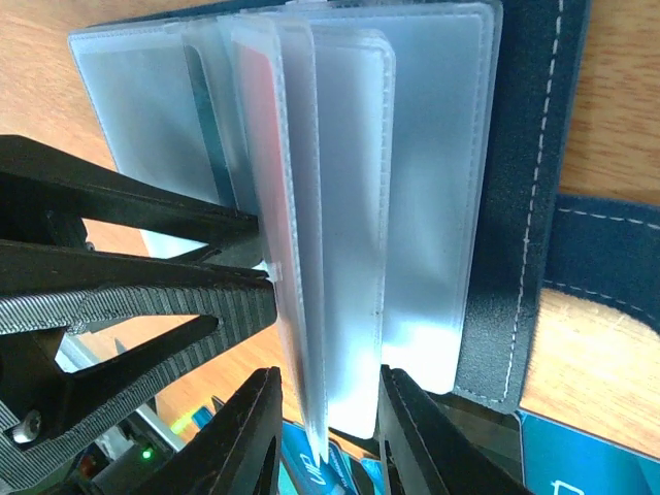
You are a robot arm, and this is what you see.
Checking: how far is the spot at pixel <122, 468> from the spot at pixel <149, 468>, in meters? Roughly 0.027 meters in a straight line.
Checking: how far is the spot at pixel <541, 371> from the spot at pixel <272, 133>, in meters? Roughly 0.084 meters in a straight line.
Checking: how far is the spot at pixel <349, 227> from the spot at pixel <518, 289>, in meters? Roughly 0.040 meters in a straight line.
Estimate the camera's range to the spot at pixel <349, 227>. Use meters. 0.086 meters, roughly.
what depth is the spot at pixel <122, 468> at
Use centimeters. Somewhere near 41.1 centimeters.
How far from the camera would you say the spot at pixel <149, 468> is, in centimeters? Depth: 41.3 centimeters.
